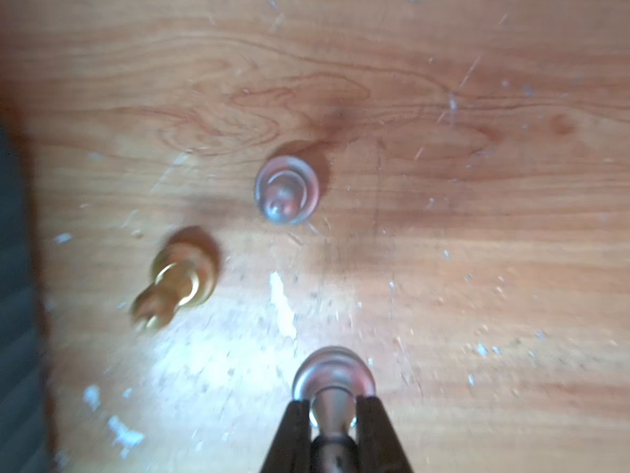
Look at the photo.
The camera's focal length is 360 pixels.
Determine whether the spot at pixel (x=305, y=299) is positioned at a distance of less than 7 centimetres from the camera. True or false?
false
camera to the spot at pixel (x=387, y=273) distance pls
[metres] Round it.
~0.15 metres
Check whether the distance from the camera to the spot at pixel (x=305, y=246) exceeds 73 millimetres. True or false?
true
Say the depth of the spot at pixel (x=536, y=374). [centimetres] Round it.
~17 centimetres
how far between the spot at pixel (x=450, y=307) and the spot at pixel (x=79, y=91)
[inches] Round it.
~7 inches
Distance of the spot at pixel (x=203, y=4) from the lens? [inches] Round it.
~5 inches
